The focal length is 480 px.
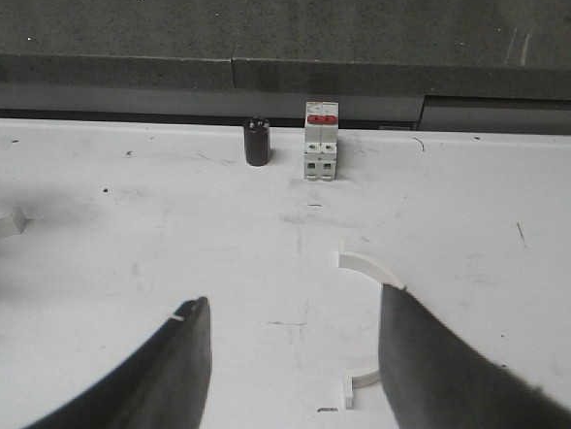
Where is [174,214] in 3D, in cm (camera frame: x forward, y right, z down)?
(50.4, -11.6, 0.0)

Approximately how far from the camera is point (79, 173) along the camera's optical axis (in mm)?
551

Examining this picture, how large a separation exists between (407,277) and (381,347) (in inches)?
13.59

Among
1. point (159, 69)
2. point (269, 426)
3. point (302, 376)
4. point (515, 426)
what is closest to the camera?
point (515, 426)

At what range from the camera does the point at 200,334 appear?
10.1 cm

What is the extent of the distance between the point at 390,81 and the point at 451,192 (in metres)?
0.14

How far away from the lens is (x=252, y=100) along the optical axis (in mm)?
585

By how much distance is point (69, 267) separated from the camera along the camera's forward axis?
1.510 ft

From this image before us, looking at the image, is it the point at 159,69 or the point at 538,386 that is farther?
the point at 159,69

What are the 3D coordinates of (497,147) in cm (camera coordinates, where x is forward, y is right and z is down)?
(56.8, 25.3, -8.0)

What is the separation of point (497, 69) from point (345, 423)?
0.39 meters

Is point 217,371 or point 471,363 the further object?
point 217,371

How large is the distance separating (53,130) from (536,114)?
0.59 meters

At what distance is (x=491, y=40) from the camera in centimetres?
55.0

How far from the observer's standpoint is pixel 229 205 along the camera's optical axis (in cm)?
51.3

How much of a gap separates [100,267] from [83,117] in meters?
0.25

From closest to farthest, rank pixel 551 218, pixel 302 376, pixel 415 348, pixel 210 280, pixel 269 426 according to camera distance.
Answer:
pixel 415 348 < pixel 269 426 < pixel 302 376 < pixel 210 280 < pixel 551 218

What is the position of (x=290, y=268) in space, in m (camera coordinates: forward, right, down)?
(0.456, 0.005, 0.051)

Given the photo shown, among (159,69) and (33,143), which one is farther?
(33,143)

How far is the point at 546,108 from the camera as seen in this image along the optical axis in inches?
21.97

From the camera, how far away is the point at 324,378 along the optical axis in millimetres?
383

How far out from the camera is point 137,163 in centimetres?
55.9

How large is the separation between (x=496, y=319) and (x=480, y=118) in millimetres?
268
